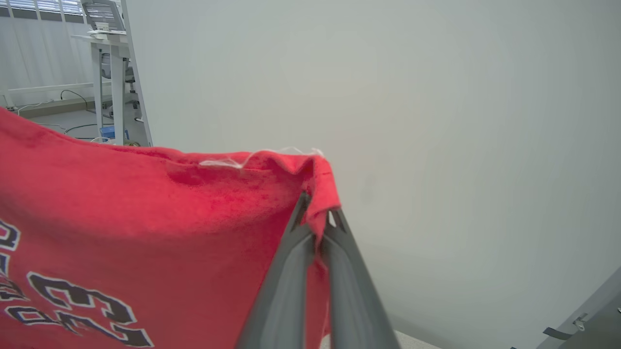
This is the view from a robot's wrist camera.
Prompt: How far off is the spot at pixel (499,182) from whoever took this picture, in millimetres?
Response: 401 mm

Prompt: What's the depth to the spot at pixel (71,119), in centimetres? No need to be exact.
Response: 219 cm

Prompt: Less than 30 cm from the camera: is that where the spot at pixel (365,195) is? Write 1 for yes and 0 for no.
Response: 0

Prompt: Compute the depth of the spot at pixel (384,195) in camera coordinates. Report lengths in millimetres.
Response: 508 mm

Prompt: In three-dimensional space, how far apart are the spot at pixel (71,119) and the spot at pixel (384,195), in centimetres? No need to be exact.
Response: 300 cm

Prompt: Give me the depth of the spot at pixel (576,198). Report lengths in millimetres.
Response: 359 mm

